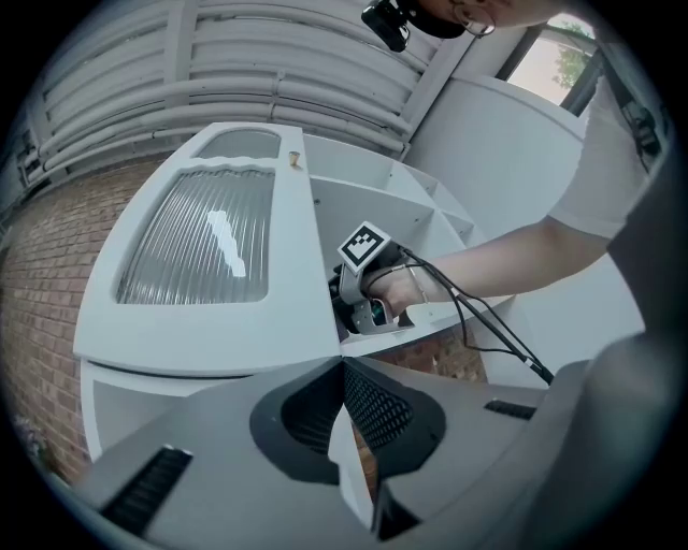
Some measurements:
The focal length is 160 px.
Depth estimate for point (366, 306), please.
21.8 cm.
What distance separates point (424, 156) from the camera?
108.4 cm.
What depth does the camera see point (255, 147) at?
28.5 cm.
Work out how far point (270, 148) is from the camera's viewpoint.
29.9 cm.
how far is it point (366, 306) to point (281, 252)
12.9 cm.
Checking: how far is point (281, 252) from my camera right now?
16.9 cm.
How far from the camera would you say point (323, 150) is?
49.7 cm.
what depth is point (413, 347) at
54.2 cm.
